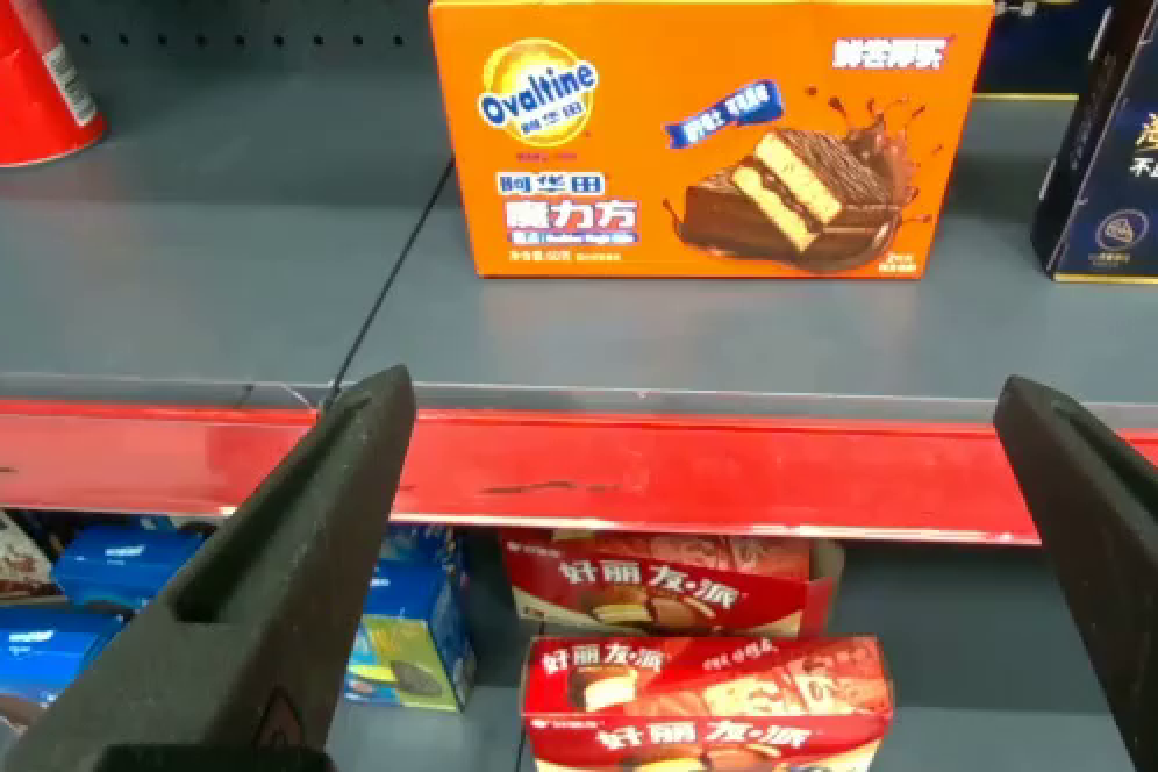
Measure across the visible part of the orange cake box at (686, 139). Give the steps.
True size ≈ 18.1 cm
Endpoints: (454, 139), (959, 139)
Size in the image = 959 - 454 = 505 px
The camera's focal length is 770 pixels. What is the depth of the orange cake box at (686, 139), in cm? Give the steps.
Depth = focal length × true size / size in the image = 770 × 18.1 / 505 = 27.6 cm
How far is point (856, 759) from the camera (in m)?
0.519
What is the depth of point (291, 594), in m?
0.081
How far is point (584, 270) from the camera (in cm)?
31.1
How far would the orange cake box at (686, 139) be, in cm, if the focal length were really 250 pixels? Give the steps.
Depth = focal length × true size / size in the image = 250 × 18.1 / 505 = 9.0 cm
